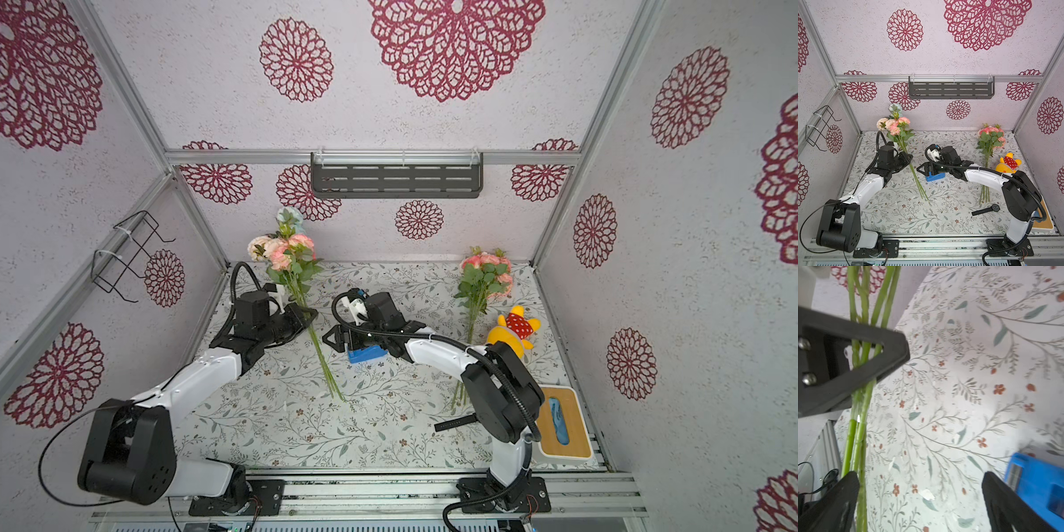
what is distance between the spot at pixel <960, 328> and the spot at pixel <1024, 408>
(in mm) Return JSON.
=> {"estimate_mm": 196}
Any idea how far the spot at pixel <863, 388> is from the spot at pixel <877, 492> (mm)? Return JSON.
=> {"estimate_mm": 287}
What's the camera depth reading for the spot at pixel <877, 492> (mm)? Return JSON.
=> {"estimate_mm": 310}
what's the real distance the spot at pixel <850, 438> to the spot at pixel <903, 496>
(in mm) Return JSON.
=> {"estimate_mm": 213}
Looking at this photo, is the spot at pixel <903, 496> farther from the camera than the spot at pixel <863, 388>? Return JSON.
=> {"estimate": true}
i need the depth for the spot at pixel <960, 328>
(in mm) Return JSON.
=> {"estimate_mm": 317}
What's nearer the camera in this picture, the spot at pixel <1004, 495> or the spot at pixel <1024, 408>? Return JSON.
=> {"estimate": "spot at pixel <1004, 495>"}
